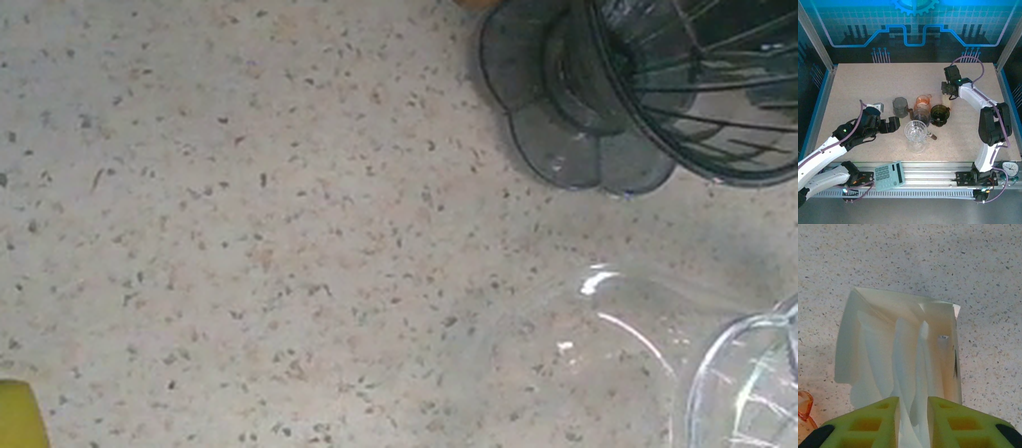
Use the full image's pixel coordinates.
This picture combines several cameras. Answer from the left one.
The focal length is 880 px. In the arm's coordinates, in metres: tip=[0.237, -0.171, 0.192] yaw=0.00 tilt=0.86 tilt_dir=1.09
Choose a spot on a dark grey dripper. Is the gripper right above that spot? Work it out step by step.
Dark grey dripper: pixel (711, 14)
Spot straight below the gripper: (172, 378)
Error right in the image: about 0.165 m
Error up in the image: about 0.125 m
Image right, in the arm's axes = (cos(yaw), sin(yaw)) = (cos(0.00), sin(0.00)) = (1.000, 0.000)
Image up, in the arm's axes = (-sin(yaw), cos(yaw)) = (0.000, 1.000)
Move = error right * image right + error up * image up = 0.165 * (1.000, 0.000) + 0.125 * (0.000, 1.000) = (0.165, 0.125) m
New position = tip + move = (0.237, -0.171) + (0.165, 0.125) = (0.402, -0.046) m
Length of the move = sqrt(0.165^2 + 0.125^2) = 0.207 m
Lined up (within 0.02 m)? 0.207 >= 0.02, so no
